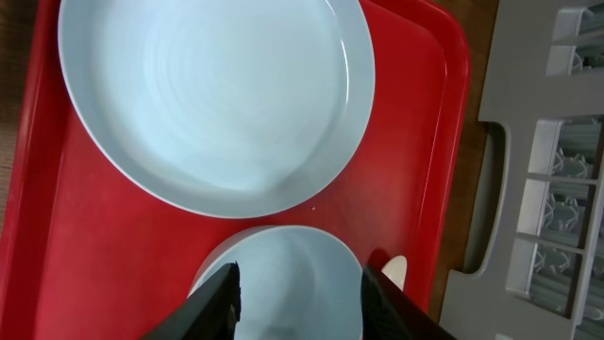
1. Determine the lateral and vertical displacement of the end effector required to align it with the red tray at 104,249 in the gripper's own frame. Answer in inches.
Left 4.5in, down 1.8in.
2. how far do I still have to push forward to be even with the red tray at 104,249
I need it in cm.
Approximately 6.7cm.
